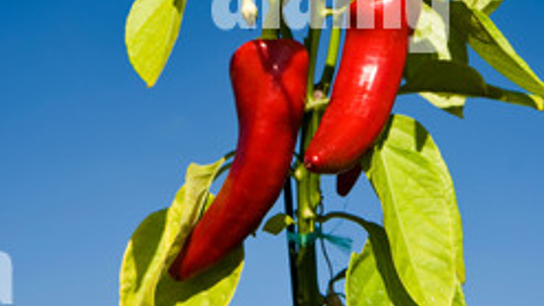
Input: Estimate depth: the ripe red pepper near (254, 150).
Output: 77.1 centimeters
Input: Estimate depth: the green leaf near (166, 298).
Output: 79.4 centimeters
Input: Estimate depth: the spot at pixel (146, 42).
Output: 80.6 centimeters
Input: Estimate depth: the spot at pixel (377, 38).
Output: 76.4 centimeters
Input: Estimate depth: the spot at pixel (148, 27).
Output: 80.8 centimeters
